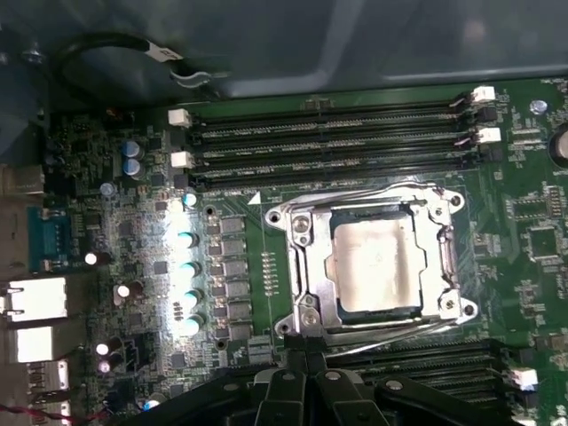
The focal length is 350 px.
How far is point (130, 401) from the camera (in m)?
0.171
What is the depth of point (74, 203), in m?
0.178
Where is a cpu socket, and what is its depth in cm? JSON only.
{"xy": [373, 261], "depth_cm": 17.3}
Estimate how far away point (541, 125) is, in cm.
18.9
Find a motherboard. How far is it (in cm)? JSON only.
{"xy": [550, 231], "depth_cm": 18.5}
